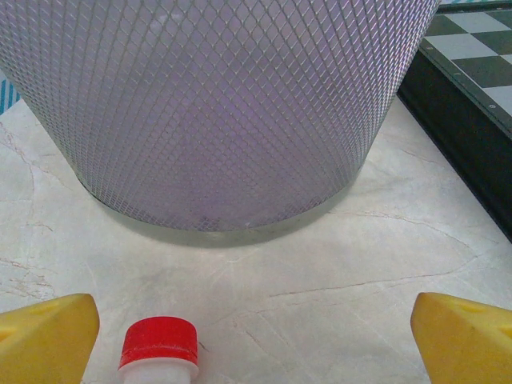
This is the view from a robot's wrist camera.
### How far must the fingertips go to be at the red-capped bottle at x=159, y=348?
Roughly 48 mm

